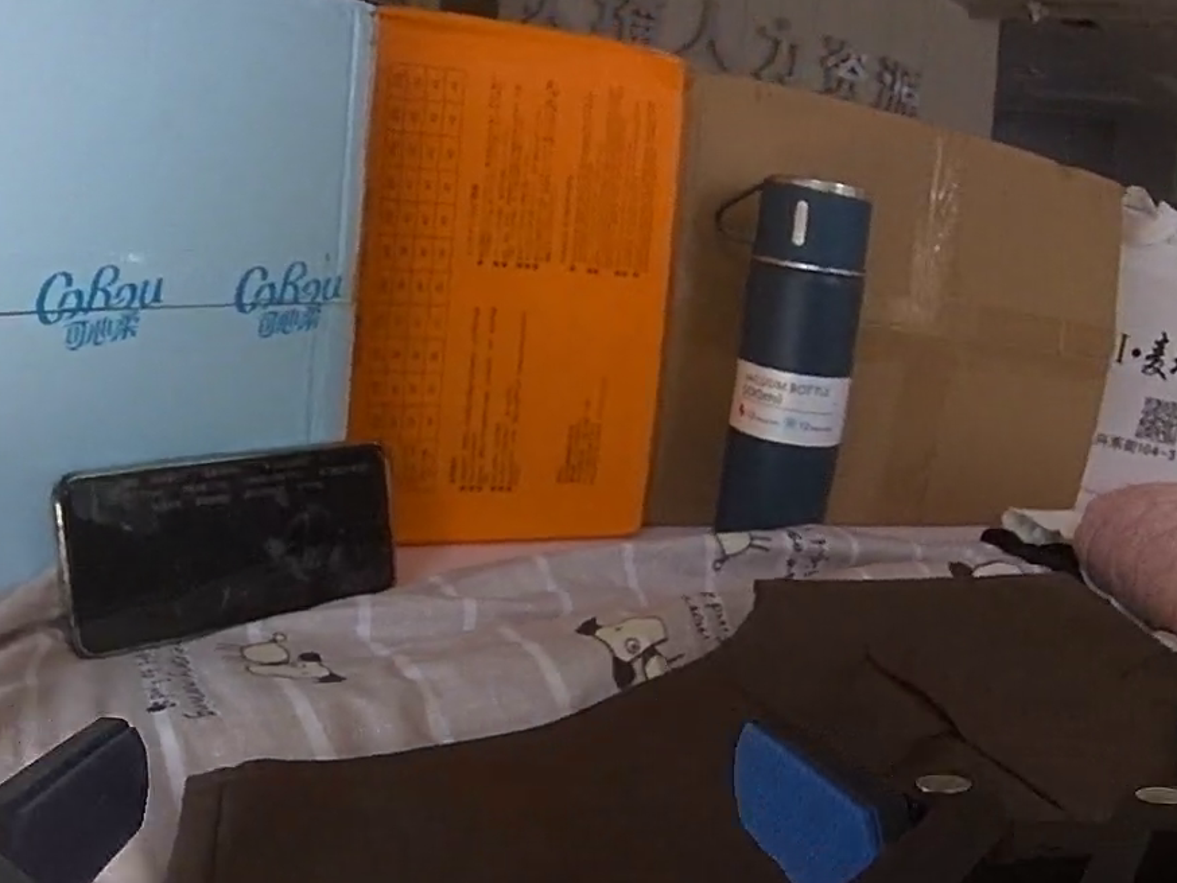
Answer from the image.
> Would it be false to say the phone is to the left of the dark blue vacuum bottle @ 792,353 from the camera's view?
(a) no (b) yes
a
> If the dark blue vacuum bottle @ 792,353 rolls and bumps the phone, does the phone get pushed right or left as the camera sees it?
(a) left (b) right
a
